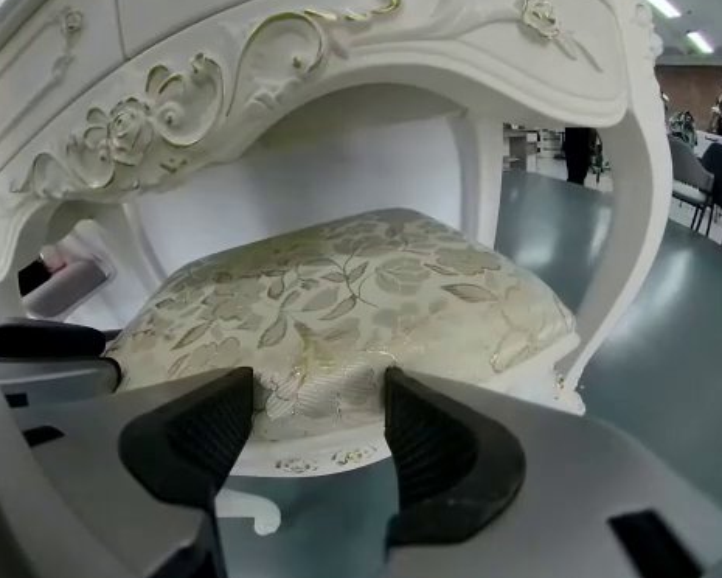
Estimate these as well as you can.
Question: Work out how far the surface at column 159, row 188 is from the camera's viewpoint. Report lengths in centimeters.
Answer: That's 10.6 cm.

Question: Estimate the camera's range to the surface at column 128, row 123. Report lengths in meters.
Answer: 0.072 m from the camera.

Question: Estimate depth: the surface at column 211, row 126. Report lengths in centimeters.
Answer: Roughly 8.9 cm.

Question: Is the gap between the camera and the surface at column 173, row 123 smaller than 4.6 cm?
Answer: no

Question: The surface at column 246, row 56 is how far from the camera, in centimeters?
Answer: I'd say 7.3 cm.

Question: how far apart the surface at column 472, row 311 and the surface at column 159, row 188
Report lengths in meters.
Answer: It's about 0.196 m.

